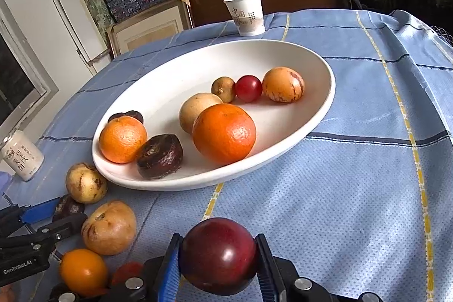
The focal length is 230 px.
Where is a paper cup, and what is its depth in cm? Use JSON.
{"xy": [244, 8], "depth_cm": 33.8}
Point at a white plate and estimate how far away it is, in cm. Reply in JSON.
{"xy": [158, 94], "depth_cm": 29.3}
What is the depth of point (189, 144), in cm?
21.1
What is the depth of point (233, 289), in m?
0.101
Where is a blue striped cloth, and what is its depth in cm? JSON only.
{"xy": [396, 199], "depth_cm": 12.4}
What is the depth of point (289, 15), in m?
0.398
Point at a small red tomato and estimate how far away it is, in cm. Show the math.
Pixel: (248, 87)
Endpoints: (234, 88), (262, 88)
Span in the image = 262 - 234 = 28 px
Physical span: about 2.7 cm
Depth = focal length * physical span / span in the image = 230 * 2.7 / 28 = 22.2 cm
